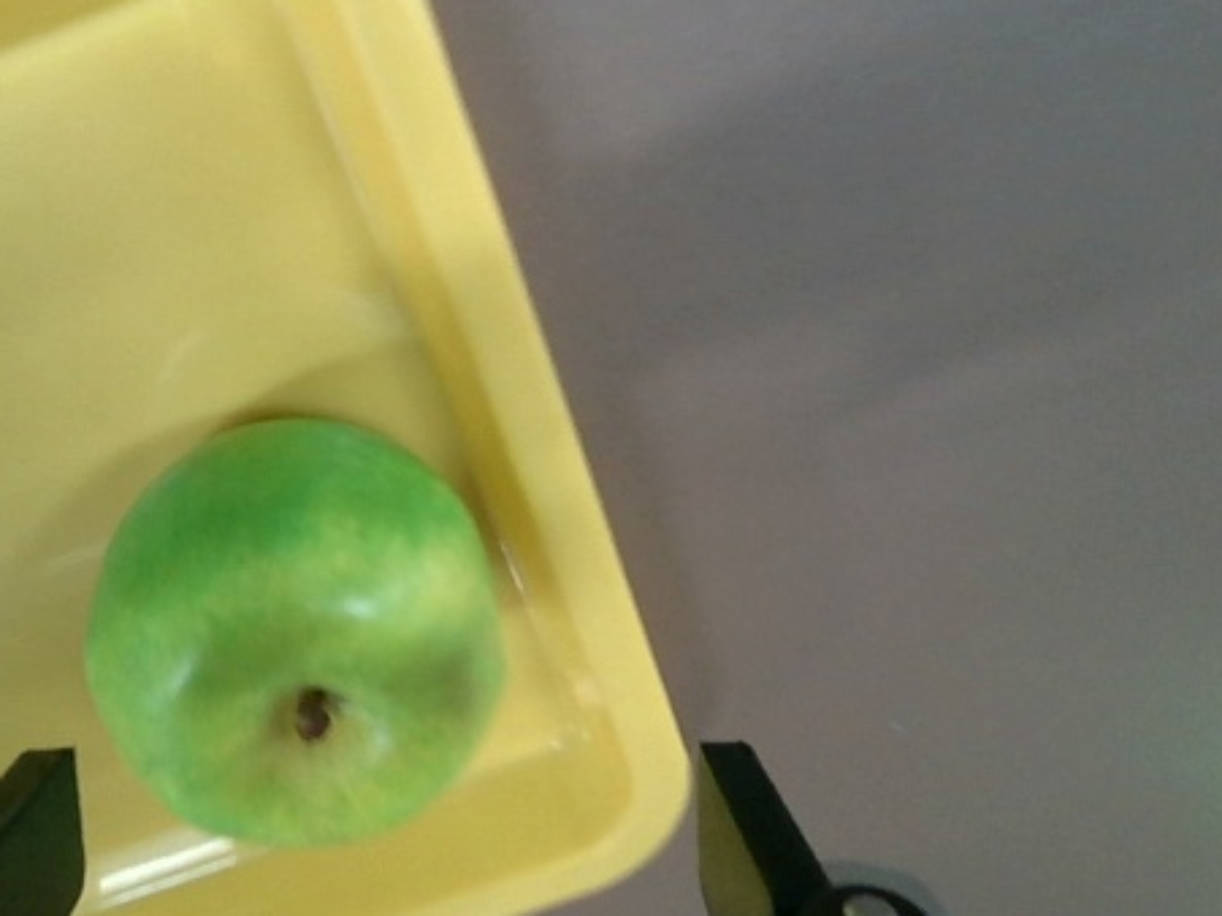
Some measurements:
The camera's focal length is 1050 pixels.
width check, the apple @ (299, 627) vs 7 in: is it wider No
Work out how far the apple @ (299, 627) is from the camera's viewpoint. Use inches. 7.1
